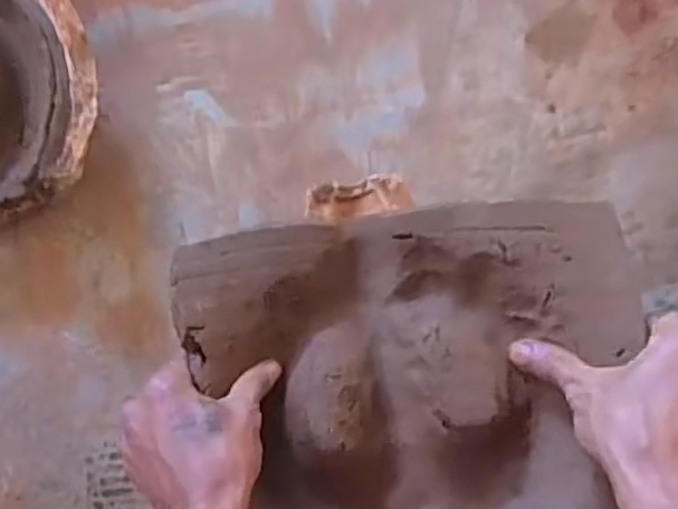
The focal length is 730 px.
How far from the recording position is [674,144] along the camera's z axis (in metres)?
0.616

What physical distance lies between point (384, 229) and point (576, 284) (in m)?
0.128

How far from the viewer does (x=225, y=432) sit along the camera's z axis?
42.0 cm

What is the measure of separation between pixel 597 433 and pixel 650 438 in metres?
0.028

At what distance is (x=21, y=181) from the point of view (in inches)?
19.29

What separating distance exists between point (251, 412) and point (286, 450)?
61 mm

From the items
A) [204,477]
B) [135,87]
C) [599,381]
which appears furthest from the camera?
[135,87]

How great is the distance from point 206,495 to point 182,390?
6.9cm

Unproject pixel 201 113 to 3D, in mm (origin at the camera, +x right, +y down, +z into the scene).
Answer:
(-108, -107, 575)

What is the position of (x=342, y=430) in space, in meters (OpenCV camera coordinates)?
(0.002, 0.118, 0.482)

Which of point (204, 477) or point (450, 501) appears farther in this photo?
point (450, 501)

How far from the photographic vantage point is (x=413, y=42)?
605 mm

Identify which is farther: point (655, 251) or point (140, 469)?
point (655, 251)

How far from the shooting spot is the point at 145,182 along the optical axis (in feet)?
1.825

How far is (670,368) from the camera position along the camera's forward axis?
45.2 centimetres

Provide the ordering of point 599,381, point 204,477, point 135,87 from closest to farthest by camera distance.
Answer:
point 204,477 → point 599,381 → point 135,87

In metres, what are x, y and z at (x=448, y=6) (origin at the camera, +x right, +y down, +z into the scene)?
(0.076, -0.182, 0.615)

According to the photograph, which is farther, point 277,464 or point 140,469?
point 277,464

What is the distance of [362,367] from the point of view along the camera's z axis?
502 mm

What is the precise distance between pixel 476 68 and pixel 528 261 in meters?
0.175

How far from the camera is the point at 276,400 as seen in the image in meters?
0.498

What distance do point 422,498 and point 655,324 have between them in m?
0.184

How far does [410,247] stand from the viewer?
20.35 inches
